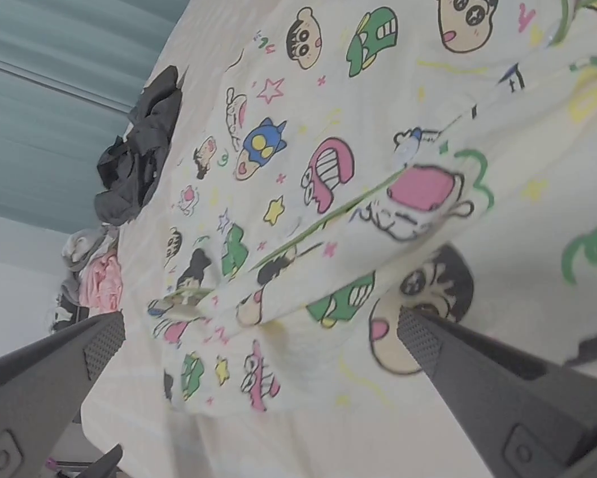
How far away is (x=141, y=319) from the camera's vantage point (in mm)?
444

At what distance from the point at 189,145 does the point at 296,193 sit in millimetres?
283

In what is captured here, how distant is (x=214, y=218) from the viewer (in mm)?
299

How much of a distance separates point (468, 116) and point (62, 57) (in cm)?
179.4

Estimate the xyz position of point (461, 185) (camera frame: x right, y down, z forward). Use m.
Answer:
(0.066, -0.019, 0.110)

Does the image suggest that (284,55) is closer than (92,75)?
Yes

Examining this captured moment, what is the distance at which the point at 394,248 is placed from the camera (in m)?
0.130

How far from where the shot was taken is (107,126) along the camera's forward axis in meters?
1.449

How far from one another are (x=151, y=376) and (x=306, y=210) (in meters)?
0.347

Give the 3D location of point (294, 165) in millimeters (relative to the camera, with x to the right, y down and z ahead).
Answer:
(-2, -52, 205)

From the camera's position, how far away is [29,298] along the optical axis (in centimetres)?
182.7

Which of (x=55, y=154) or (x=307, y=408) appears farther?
(x=55, y=154)

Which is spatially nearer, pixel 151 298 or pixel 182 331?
pixel 182 331

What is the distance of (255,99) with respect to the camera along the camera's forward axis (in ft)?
0.802

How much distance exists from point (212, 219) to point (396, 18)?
0.808 feet

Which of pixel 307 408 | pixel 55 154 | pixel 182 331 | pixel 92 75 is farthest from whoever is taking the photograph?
pixel 55 154

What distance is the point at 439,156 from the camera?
113 millimetres

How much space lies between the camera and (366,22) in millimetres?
159

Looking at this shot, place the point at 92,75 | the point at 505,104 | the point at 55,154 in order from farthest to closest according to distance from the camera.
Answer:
the point at 55,154
the point at 92,75
the point at 505,104

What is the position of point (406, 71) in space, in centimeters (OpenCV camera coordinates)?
(6.1, -8.6, 13.7)

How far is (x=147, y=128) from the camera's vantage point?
49.4 cm

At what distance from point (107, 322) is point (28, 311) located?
279.0 centimetres

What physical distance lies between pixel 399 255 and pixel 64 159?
218.3cm
